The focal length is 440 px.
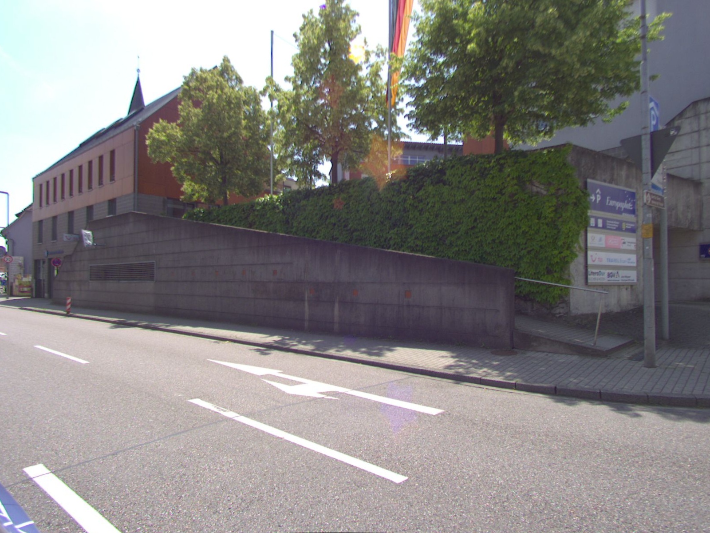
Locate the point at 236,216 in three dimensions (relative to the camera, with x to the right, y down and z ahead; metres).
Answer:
(-4.91, -2.00, 18.14)

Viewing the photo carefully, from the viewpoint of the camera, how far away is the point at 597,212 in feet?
33.9

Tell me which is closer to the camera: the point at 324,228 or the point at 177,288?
the point at 324,228

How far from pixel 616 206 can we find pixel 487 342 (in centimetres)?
513

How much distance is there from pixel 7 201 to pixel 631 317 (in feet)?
137

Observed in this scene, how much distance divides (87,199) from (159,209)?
686 centimetres

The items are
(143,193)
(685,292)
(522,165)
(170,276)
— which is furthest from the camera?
(143,193)

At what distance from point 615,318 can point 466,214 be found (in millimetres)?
4161

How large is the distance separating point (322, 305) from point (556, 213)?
19.1 ft

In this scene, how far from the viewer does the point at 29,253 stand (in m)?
40.7

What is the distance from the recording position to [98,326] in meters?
15.5

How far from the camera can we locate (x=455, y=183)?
11.3 m

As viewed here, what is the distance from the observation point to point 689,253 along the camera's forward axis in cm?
1433

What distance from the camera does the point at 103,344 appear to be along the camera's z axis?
34.2ft

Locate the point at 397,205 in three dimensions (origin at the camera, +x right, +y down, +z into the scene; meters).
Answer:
(1.21, -1.68, 12.60)

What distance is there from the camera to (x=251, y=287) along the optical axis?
523 inches

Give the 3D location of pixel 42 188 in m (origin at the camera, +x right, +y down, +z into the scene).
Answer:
(-24.81, -5.99, 34.33)

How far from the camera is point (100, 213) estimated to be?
26.2 meters

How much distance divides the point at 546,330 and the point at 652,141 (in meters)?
3.76

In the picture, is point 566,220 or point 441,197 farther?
point 441,197

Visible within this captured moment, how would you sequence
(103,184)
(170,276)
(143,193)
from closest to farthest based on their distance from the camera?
1. (170,276)
2. (143,193)
3. (103,184)

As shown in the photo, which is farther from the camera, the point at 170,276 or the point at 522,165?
the point at 170,276

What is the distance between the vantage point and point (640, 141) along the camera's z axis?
7.11 m
